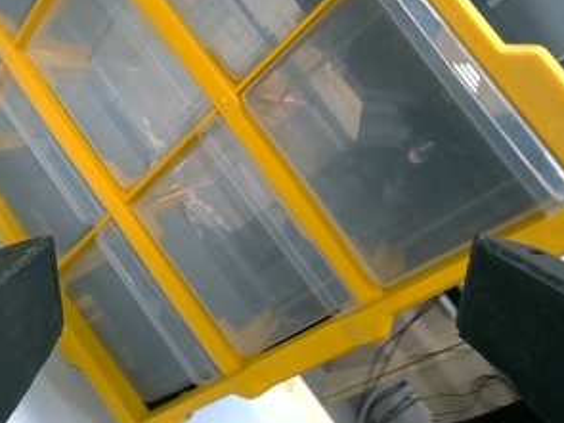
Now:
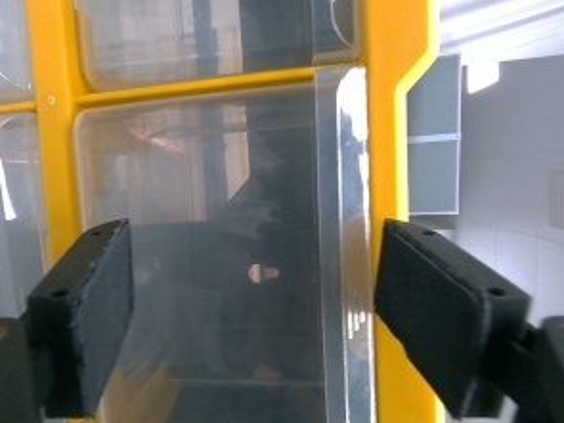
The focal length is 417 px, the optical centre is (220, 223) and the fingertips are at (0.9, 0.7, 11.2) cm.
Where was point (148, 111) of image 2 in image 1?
[264, 80]
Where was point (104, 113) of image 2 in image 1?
[253, 88]
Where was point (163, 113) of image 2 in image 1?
[272, 77]
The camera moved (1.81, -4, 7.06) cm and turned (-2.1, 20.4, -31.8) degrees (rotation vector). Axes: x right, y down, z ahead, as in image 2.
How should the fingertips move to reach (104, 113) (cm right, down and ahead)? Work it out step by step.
Match in image 1: (253, 88)
Lens distortion: small
With the camera's turn undone = (253, 88) rotated by (2.1, -20.4, 31.8) degrees = (182, 69)
Parallax in x = 182 - 104 = 78 px
Pixels from centre = 182 - 220 = -38 px
Depth = (focal length · move right - pixels from centre · move ahead) / parallax = (417 · 1.81 - (-38) · 7.06) / 78 = (754.77 - (-268.28)) / 78 = 1023.05 / 78 = 13.1 cm
Right of the camera = (x - centre x) · depth / focal length = (104 - 220) · 13.1 / 417 = -3.6 cm
Down from the camera = (y - centre y) · depth / focal length = (113 - 223) · 13.1 / 417 = -3.5 cm
Offset = (right, down, depth) - fingertips = (-3.6, -3.5, 13.1) - (0.9, 0.7, 11.2) = (-4.5, -4.2, 1.9) cm
Would the fingertips close on that exact spot? no
